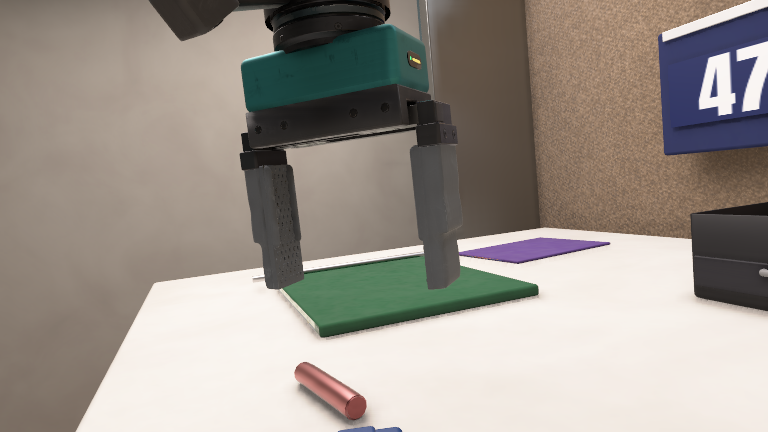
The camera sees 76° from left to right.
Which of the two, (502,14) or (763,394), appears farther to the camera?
(502,14)

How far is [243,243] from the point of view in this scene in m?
2.365

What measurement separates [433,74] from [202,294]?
1.283 metres

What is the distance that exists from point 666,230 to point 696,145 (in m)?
0.346

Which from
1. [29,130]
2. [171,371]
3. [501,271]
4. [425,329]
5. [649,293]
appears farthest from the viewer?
[29,130]

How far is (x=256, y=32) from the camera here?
235.6cm

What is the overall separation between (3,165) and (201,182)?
761 millimetres

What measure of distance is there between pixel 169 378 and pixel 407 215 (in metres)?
2.051

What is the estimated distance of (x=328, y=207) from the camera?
8.222 ft

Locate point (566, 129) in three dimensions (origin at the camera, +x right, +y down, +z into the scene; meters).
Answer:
(0.741, -0.351, 2.008)

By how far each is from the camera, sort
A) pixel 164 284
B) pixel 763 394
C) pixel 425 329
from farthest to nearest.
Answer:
pixel 164 284 > pixel 425 329 > pixel 763 394

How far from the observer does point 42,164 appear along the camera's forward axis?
206.8 cm

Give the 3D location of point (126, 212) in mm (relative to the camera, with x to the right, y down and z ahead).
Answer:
(-1138, -15, 2184)

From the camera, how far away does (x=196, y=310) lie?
1.059 meters

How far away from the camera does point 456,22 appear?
204.9cm

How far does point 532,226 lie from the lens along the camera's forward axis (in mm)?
2213

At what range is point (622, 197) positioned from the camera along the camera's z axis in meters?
1.780

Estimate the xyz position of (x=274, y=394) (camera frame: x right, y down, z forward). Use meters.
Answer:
(-0.128, 0.209, 0.580)

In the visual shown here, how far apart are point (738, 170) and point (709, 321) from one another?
3.024 feet

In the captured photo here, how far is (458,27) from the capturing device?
205.3 centimetres

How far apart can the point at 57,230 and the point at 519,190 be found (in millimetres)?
1991

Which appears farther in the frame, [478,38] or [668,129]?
[478,38]

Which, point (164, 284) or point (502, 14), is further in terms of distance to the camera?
point (502, 14)
